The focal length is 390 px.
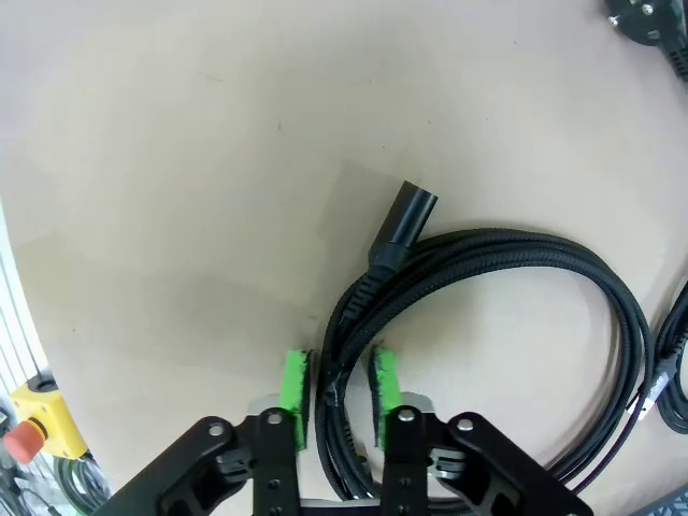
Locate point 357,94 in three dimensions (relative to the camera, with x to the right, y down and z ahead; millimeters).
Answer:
(5, -65, 135)

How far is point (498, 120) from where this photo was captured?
0.447ft

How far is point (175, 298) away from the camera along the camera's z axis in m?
0.156

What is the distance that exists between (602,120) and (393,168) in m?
0.098

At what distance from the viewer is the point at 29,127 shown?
0.136 m

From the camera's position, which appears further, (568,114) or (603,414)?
(603,414)

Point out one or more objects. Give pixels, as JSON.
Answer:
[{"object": "coiled cable", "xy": [515, 259]}]

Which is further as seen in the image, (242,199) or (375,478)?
(375,478)

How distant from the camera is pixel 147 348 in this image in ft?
0.534

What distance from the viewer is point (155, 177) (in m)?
0.143

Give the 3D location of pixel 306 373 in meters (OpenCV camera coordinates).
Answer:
(-0.014, 0.040, 0.141)

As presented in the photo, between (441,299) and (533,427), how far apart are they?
0.302 ft

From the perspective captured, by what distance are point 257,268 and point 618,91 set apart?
0.178 meters

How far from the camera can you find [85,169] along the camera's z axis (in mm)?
142

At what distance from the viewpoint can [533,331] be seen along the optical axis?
0.519ft

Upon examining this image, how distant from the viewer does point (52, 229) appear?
149 mm

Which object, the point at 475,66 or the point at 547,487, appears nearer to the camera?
the point at 547,487

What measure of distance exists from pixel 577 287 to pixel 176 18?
0.208 metres
